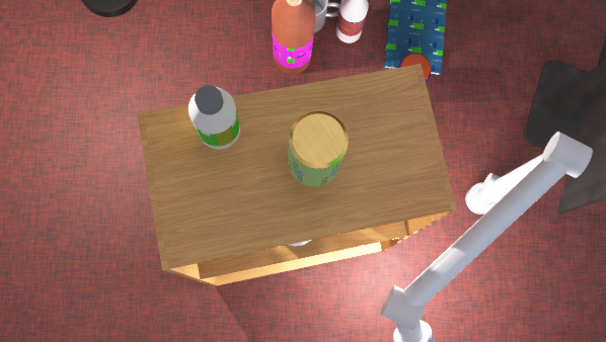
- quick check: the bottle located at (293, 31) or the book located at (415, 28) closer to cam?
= bottle
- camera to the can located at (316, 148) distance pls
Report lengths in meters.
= 0.73
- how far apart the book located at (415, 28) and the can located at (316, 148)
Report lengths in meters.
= 0.92
